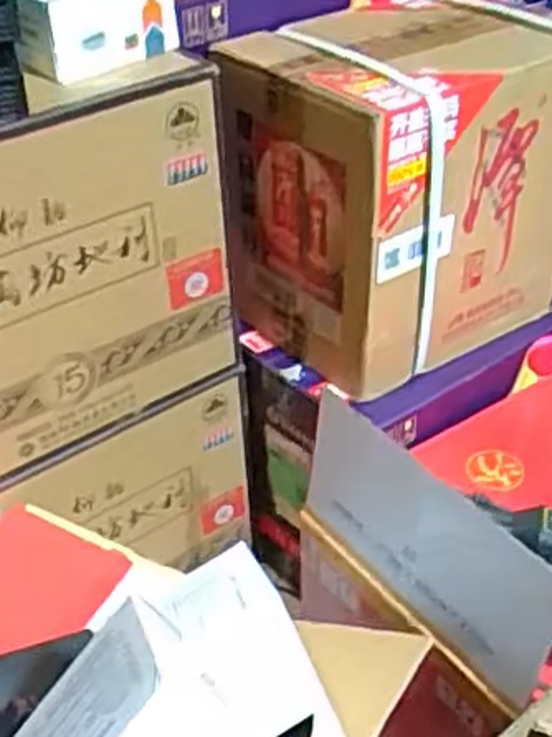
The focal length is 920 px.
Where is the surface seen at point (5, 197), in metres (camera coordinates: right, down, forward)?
(-0.211, -0.132, 0.733)

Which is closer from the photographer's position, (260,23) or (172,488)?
(260,23)

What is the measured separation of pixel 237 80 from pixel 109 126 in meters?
0.15

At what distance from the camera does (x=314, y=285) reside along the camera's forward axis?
0.89 meters

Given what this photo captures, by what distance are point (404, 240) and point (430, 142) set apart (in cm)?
8.6

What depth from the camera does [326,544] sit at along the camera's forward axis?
82.6cm

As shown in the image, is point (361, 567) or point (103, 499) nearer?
point (361, 567)

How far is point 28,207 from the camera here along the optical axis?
2.461ft

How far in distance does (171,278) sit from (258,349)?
160 millimetres

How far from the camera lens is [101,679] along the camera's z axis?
1.691 feet

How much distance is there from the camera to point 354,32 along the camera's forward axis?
0.87 meters

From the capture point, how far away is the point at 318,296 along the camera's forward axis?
89.0 centimetres

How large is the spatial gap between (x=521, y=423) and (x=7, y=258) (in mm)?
538

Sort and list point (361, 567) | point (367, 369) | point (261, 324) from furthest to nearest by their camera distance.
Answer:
point (261, 324) → point (367, 369) → point (361, 567)

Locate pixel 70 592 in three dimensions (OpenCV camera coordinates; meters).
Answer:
(-0.179, 0.195, 0.792)

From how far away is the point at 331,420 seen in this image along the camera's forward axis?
2.674ft

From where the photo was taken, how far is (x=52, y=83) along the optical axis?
0.79 meters

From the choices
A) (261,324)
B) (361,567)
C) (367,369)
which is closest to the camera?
(361,567)

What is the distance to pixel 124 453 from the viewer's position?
934mm

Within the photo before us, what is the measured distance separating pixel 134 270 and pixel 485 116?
334 millimetres

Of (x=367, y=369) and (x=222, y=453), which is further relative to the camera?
(x=222, y=453)

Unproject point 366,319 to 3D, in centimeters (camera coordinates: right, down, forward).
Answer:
(8.3, -4.4, 85.3)

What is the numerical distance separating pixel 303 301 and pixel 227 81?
214mm
